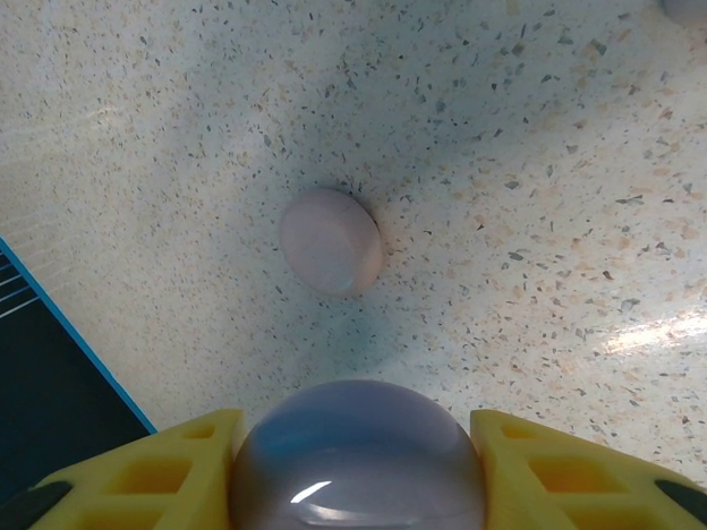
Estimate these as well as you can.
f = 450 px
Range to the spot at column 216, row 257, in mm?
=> 270 mm
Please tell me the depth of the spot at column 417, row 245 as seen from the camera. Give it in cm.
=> 18.0 cm
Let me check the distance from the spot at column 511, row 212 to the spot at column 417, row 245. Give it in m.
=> 0.042 m
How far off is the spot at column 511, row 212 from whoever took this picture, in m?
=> 0.151 m
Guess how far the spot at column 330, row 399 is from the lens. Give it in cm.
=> 8.2 cm
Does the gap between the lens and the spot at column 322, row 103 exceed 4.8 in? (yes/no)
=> yes
